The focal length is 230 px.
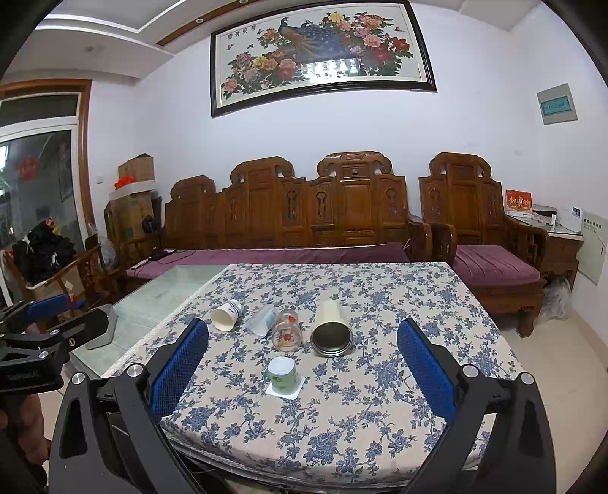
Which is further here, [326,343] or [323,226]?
[323,226]

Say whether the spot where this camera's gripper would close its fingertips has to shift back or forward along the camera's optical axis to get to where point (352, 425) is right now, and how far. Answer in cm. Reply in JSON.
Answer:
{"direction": "forward", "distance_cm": 17.3}

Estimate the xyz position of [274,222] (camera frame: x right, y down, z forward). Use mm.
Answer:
(-203, -254, 1715)

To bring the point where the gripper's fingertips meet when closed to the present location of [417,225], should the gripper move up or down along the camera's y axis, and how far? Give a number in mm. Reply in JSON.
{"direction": "up", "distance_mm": 191}

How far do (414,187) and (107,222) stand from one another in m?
2.71

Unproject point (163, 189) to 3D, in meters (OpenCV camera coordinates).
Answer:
(-1.410, -0.679, 2.016)

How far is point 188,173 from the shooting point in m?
1.90

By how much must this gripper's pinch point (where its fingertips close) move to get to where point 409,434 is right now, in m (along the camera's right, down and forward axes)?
(0.168, 0.244, 0.132)

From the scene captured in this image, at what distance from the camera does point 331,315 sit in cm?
48.0

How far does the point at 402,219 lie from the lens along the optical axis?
1.47 m

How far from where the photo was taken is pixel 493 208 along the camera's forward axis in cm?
125.2

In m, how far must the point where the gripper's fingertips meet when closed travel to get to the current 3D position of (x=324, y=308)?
0.41

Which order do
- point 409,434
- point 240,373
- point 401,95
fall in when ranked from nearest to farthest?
point 409,434 → point 240,373 → point 401,95

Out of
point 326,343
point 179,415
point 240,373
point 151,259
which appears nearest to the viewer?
point 179,415

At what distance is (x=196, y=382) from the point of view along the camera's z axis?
41.0cm

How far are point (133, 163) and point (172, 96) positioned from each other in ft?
2.57

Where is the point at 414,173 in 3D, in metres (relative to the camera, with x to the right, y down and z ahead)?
(0.790, -0.587, 1.439)

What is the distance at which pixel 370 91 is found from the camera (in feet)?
4.39

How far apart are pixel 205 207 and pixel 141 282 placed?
2.737 feet

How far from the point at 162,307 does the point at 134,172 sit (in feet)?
6.11

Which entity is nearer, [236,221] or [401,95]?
[401,95]

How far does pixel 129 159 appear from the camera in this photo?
1.96 metres

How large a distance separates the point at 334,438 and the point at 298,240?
4.754ft

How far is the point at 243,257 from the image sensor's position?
1.57 meters

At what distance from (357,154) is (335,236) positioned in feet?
1.99

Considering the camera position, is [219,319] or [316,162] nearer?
[219,319]

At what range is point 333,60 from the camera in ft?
4.25
